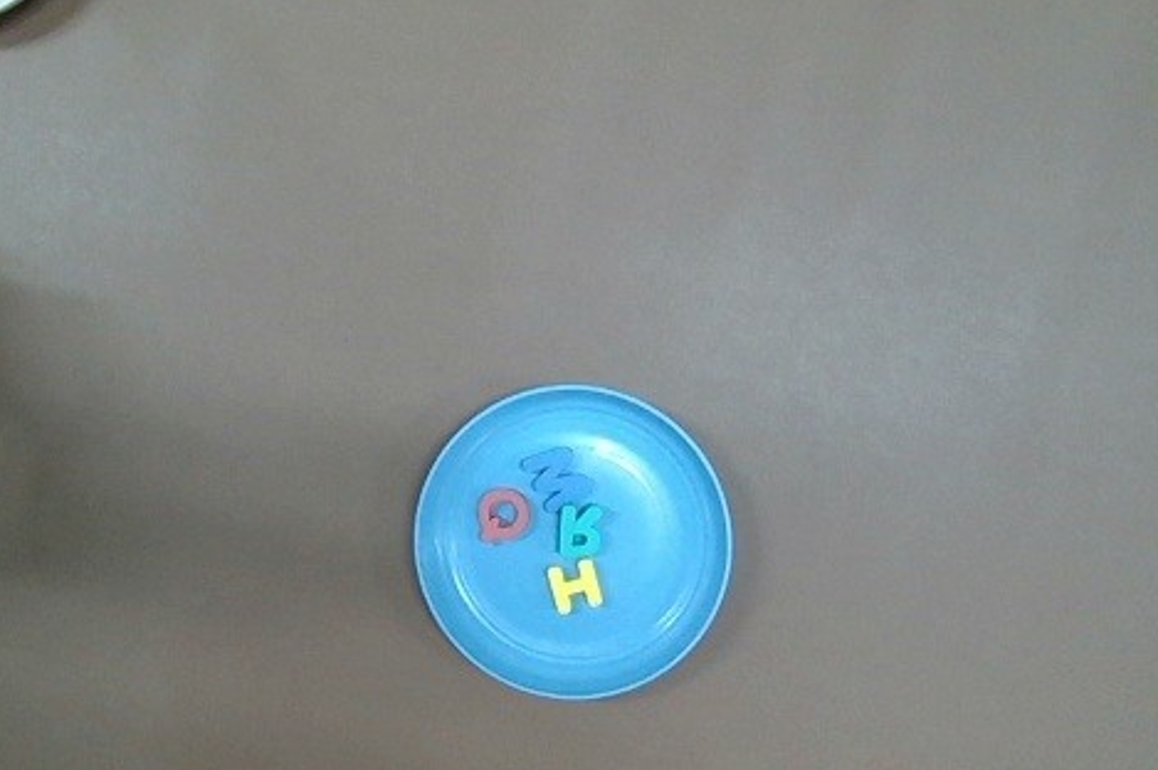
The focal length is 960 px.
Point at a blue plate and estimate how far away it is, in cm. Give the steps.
Location: (658, 623)
Edge pixels: (413, 542), (732, 542)
Span in pixels = 732 - 413 = 319 px
Real span: about 19.9 cm
Depth = focal length * real span / span in pixels = 960 * 19.9 / 319 = 59.9 cm
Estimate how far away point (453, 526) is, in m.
0.610
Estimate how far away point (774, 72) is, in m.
0.578
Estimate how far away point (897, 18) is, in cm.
57.0
